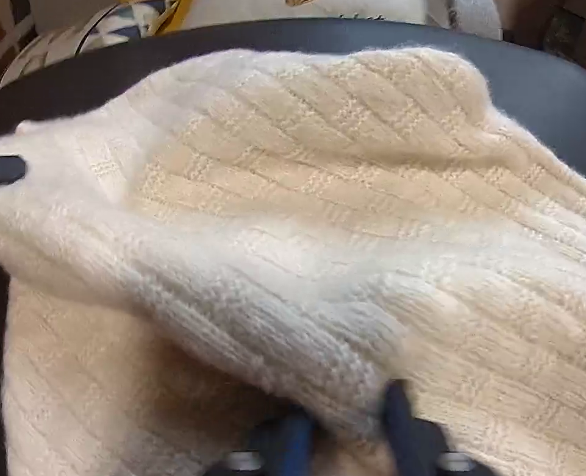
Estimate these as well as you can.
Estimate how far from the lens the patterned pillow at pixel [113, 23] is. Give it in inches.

25.9 inches

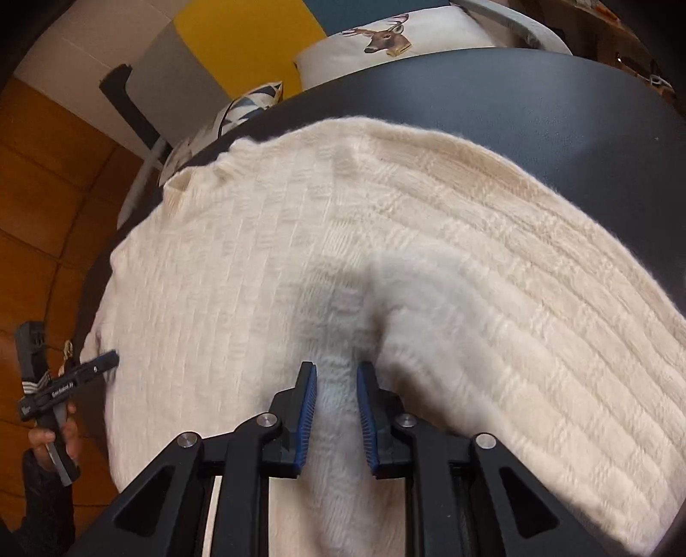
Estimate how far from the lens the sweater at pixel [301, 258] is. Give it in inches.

5.7 inches

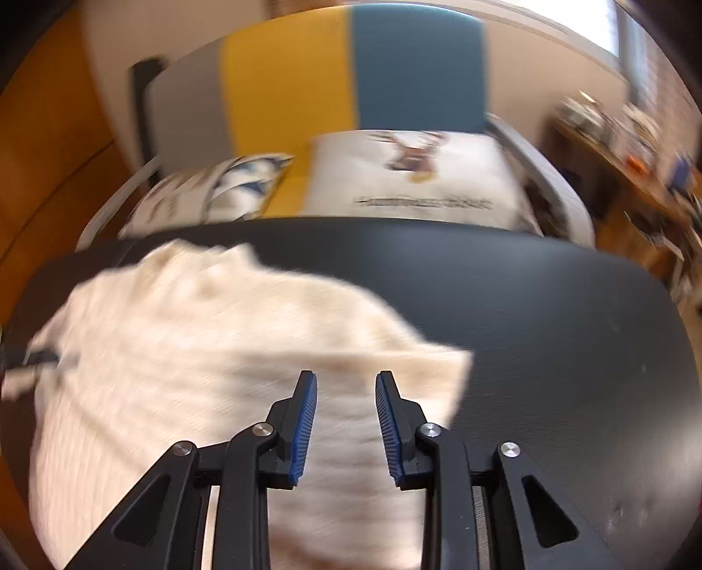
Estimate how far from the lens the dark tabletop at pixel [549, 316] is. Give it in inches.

7.0 inches

